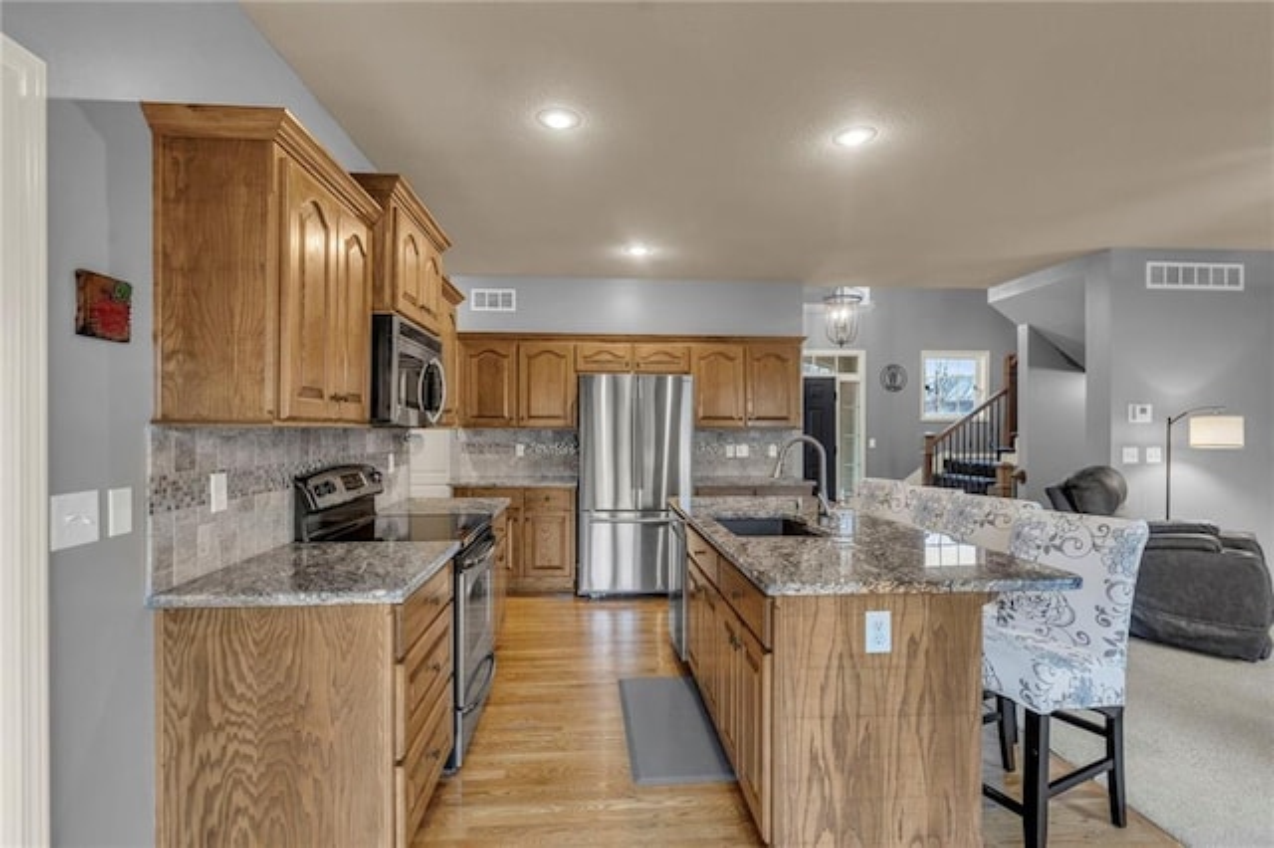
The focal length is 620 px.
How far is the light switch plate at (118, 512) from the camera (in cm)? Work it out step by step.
Endpoints: (119, 487), (119, 536)
Real size ≈ 11.9 cm
Apparent size = 536 - 487 = 49 px
Depth = focal length · real size / apparent size = 620 · 11.9 / 49 = 150.6 cm
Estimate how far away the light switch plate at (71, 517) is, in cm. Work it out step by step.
Endpoints: (75, 491), (75, 547)
Real size ≈ 12.5 cm
Apparent size = 547 - 491 = 56 px
Depth = focal length · real size / apparent size = 620 · 12.5 / 56 = 138.4 cm
